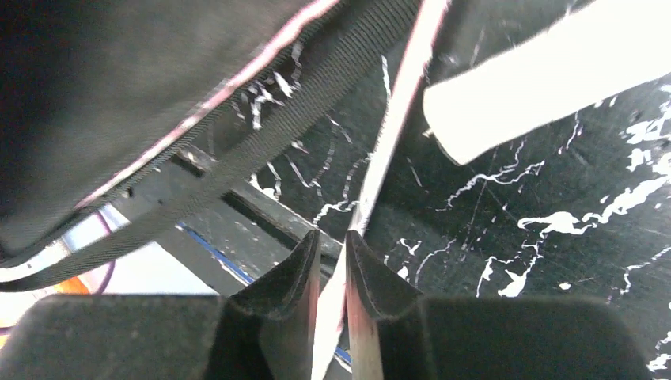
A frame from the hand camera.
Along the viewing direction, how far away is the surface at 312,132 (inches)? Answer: 7.3 inches
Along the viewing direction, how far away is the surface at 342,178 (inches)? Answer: 7.3 inches
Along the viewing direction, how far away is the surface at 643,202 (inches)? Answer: 4.5 inches
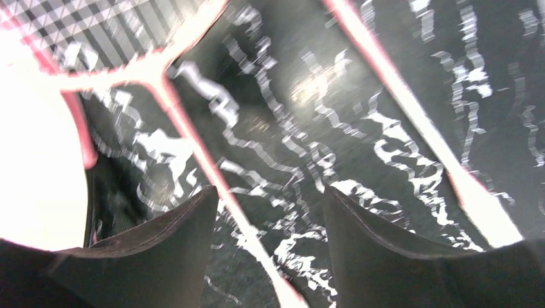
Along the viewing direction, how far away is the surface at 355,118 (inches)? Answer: 8.1 inches
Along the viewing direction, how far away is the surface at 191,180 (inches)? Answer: 8.5 inches
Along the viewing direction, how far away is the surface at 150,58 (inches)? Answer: 6.4 inches
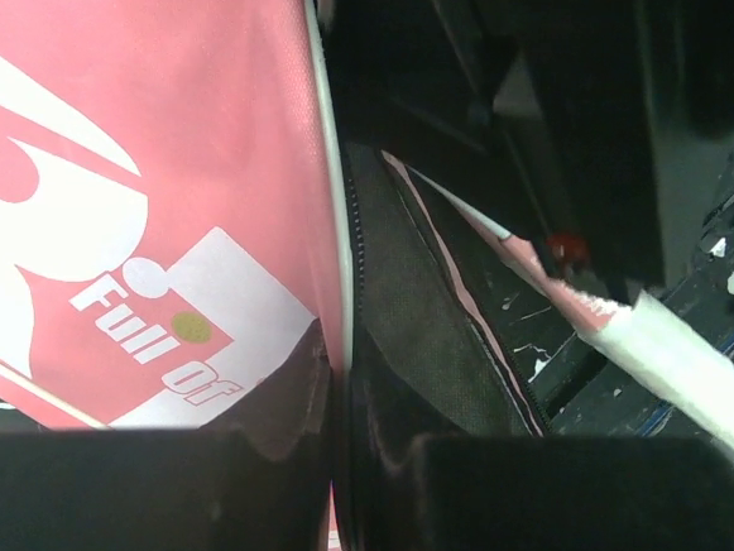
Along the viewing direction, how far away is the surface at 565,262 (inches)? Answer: 3.5 inches
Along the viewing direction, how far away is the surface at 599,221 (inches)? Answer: 2.8 inches
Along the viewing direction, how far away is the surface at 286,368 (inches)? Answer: 4.2 inches
